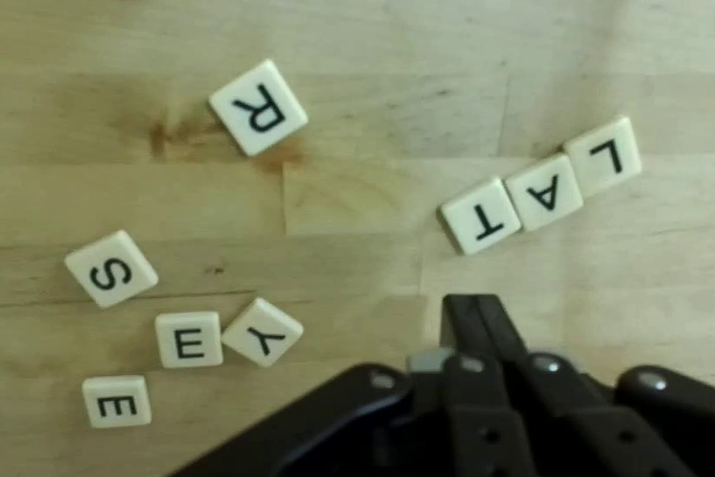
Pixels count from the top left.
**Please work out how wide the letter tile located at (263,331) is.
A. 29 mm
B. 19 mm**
B

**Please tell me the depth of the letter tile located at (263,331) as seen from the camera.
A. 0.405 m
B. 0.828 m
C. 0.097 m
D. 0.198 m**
D

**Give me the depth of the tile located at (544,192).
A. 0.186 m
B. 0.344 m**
A

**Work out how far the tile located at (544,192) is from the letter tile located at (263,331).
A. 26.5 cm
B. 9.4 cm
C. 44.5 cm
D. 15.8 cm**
B

